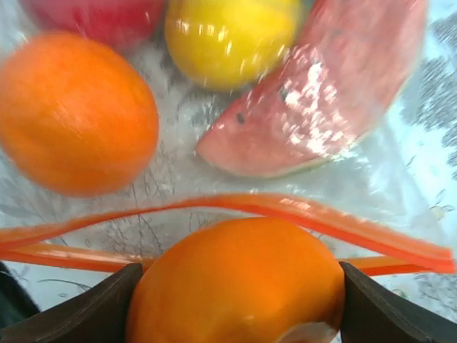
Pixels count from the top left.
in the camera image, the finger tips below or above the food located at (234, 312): above
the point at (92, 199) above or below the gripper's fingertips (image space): above
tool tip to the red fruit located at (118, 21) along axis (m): 0.107
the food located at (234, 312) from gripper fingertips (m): 0.052
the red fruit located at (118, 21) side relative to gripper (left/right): left
